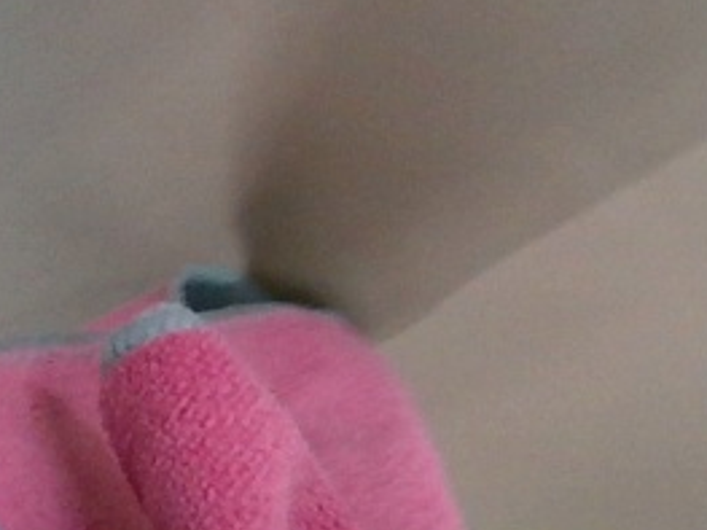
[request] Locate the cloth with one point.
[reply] [181, 528]
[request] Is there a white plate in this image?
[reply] No
